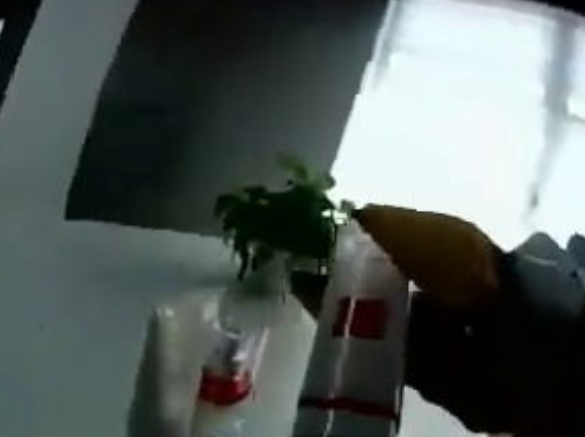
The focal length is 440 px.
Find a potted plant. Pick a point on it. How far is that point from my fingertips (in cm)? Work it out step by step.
Where the fingertips would meet: pixel (318, 425), depth ≈ 12.4 cm
Potted plant: pixel (280, 228), depth ≈ 104.5 cm
Ahead = object depth - fingertip depth = 104.5 - 12.4 = 92.1 cm
Right of the fingertips ≈ -11.1 cm
Down from the fingertips ≈ -12.2 cm
Total distance = √(ahead² + right² + down²) = √(92.1² + (-11.1)² + (-12.2)²) = 93.6 cm
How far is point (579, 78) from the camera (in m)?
2.163
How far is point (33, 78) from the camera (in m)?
2.091
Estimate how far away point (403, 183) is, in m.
2.546
